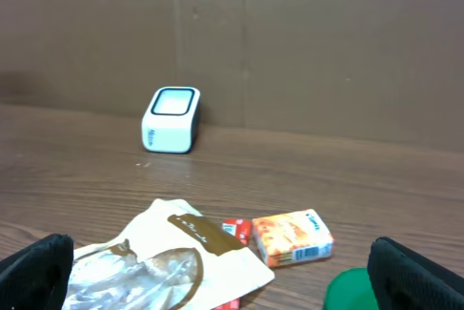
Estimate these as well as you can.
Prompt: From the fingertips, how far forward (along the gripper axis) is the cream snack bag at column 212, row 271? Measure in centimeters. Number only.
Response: 13.2

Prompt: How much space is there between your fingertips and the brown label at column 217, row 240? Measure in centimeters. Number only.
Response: 23.8

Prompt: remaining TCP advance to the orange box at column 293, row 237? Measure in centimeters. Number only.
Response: 17.8

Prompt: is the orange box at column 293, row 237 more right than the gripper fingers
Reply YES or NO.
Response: YES

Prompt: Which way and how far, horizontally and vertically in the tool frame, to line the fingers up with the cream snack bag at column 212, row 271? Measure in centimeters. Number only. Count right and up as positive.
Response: -0.9, -15.5

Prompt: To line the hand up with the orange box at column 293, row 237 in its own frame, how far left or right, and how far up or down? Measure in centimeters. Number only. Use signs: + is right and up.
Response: 7.4, -15.7

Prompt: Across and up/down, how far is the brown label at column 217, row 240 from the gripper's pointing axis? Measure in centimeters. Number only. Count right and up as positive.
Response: -0.6, -16.0

